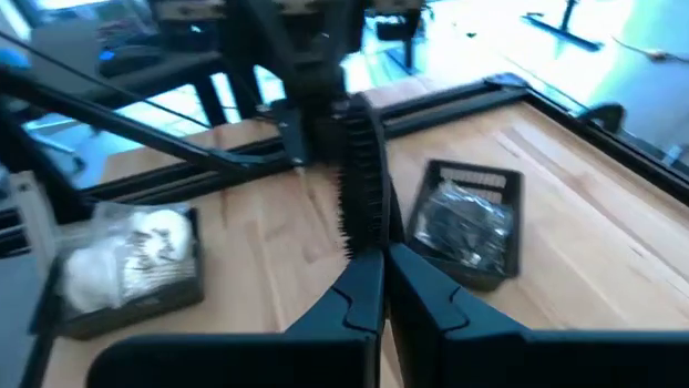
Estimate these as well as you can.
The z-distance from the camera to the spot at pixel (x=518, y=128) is 569 millimetres.
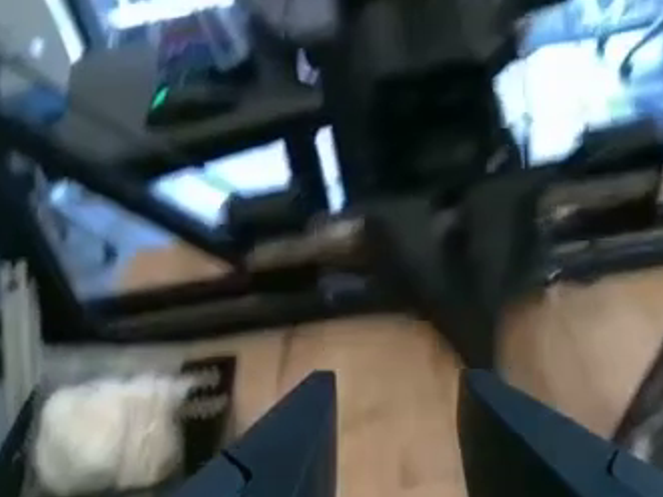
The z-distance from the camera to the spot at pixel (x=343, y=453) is 433 millimetres.
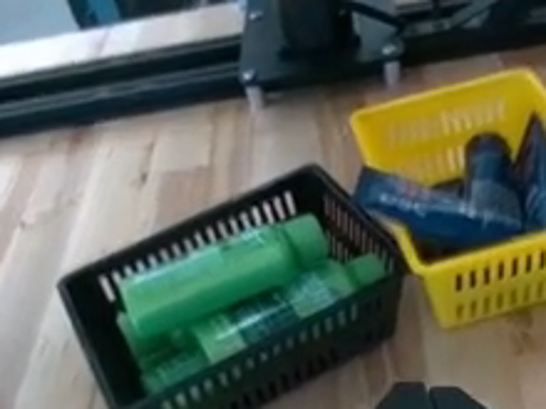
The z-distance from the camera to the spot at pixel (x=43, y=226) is 573 millimetres.
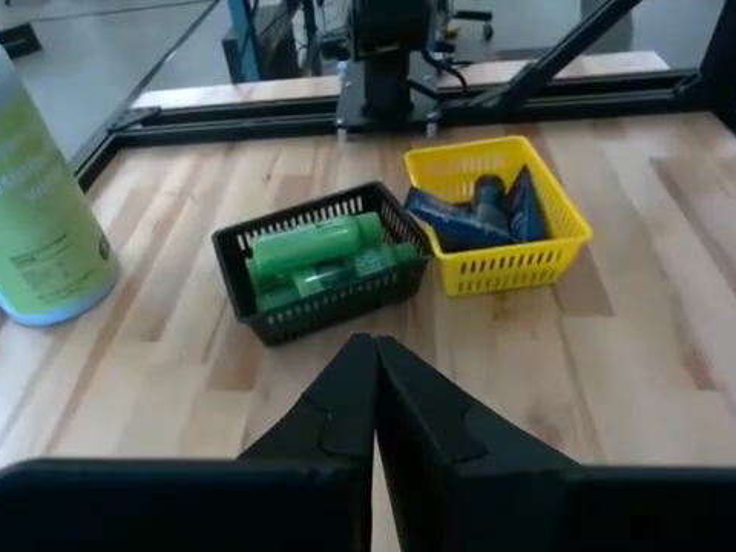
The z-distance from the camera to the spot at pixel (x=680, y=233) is 443 millimetres.
